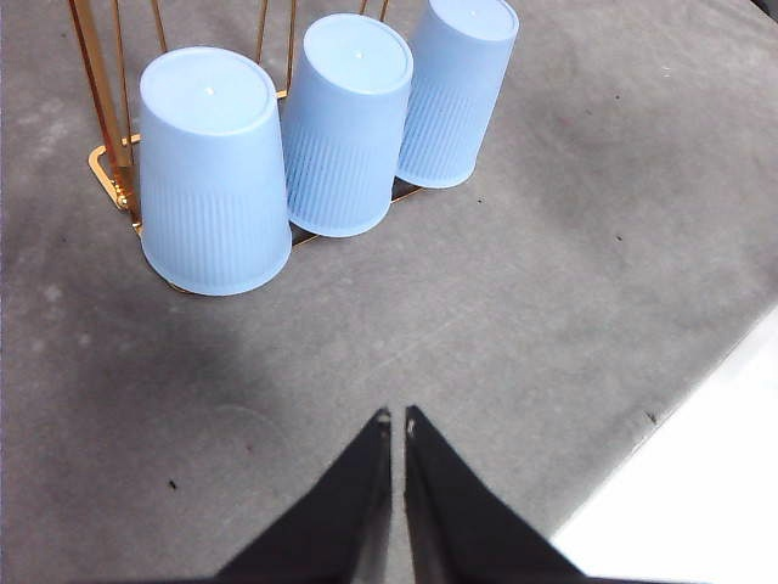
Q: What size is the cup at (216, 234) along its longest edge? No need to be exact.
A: 13 cm.
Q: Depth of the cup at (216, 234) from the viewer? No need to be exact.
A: 27 cm.
